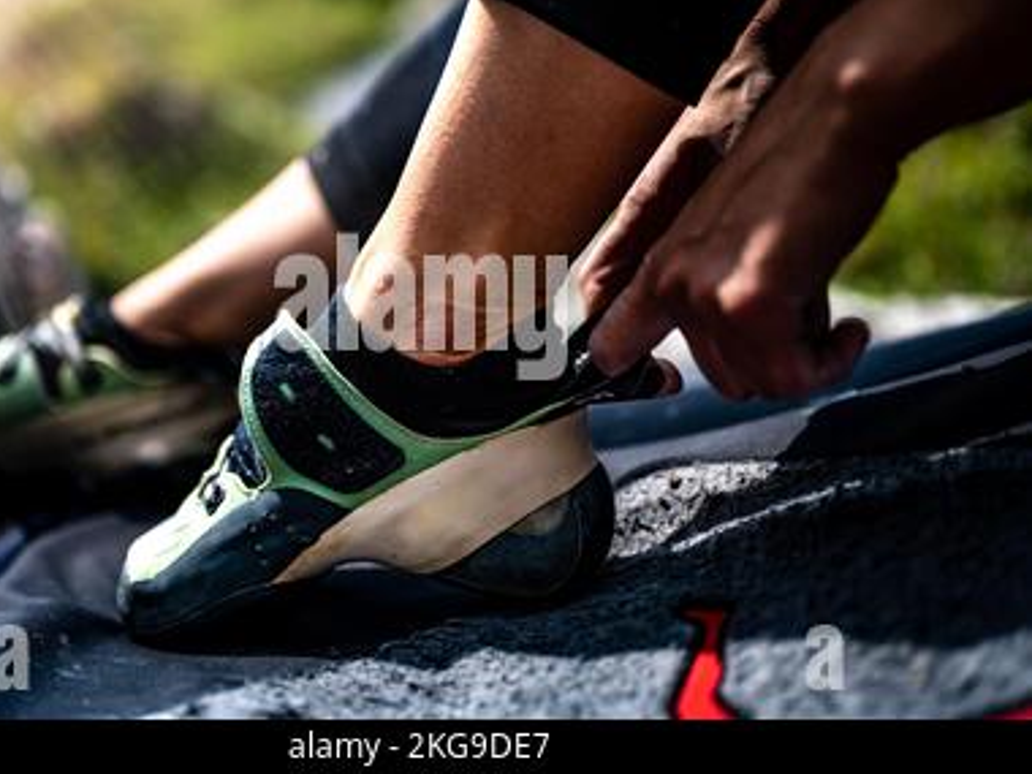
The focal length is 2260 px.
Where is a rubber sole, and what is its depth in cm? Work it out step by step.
Location: (433, 525)
Opposite edges: (129, 628), (601, 471)
Size in the image = √((601 - 129)² + (628 - 471)²) = 497 px
Actual size ≈ 22.5 cm
Depth = focal length × actual size / size in the image = 2260 × 22.5 / 497 = 102.3 cm
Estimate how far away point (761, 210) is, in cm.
89.4
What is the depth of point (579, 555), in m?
1.027
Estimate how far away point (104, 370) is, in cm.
134.3
